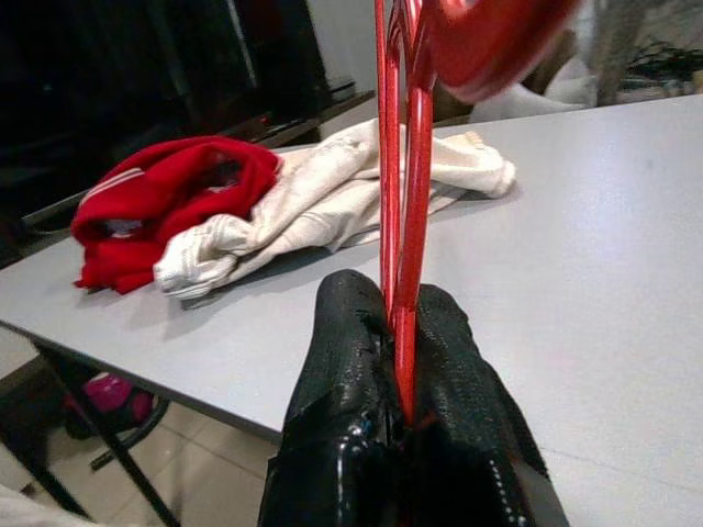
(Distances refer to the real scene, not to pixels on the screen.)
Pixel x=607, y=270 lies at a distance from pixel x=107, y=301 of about 0.518 m.
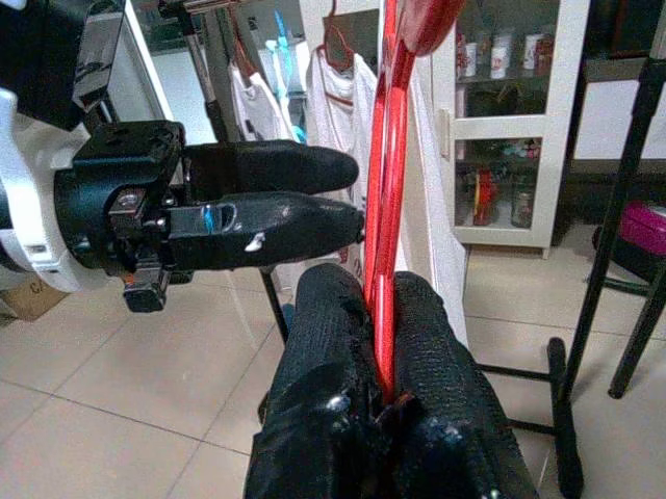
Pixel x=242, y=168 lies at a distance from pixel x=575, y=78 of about 1.130 m.
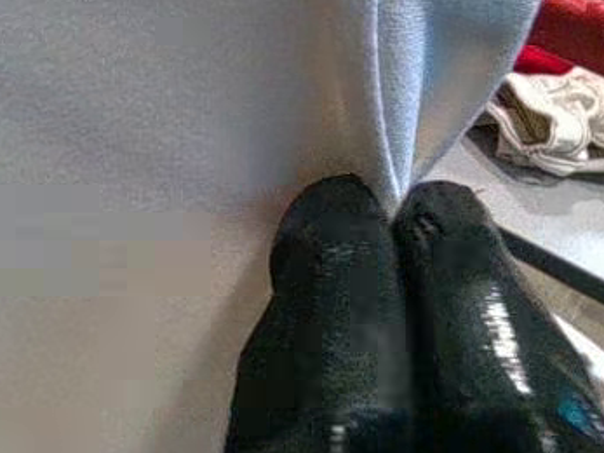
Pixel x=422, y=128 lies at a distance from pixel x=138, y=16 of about 0.038 m.
